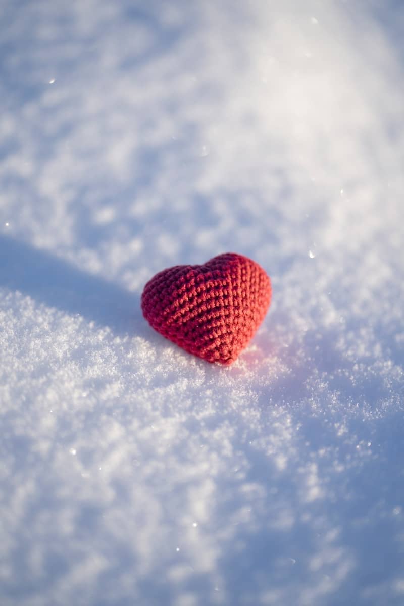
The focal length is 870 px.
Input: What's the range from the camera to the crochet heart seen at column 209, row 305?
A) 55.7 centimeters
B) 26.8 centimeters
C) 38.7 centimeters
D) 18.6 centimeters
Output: C)
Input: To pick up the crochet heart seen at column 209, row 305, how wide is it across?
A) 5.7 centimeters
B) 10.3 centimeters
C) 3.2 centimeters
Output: A)
